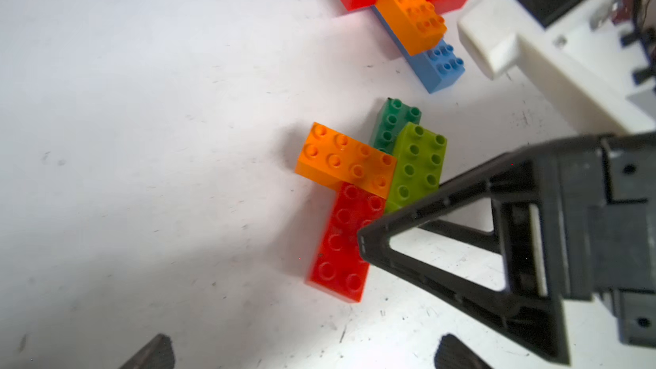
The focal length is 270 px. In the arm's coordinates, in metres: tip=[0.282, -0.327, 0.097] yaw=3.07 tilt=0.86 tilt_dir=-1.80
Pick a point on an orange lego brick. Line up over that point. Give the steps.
Orange lego brick: at (337, 159)
Where the gripper would land: (279, 329)
Gap right in the picture ≈ 0.031 m
Gap up in the picture ≈ 0.098 m
Picture right, in the arm's axes = (cos(yaw), sin(yaw)) = (cos(3.07), sin(3.07)) = (-0.997, 0.072)
Picture up, in the arm's axes = (-sin(yaw), cos(yaw)) = (-0.072, -0.997)
Move = gap right × picture right + gap up × picture up = 0.031 × (-0.997, 0.072) + 0.098 × (-0.072, -0.997) = (-0.038, -0.095) m
Goal = tip + move = (0.282, -0.327) + (-0.038, -0.095) = (0.244, -0.422) m
Length of the move = √((-0.038)² + (-0.095)²) = 0.102 m
Lined up already (within 0.02 m)? 0.102 ≥ 0.02, so no
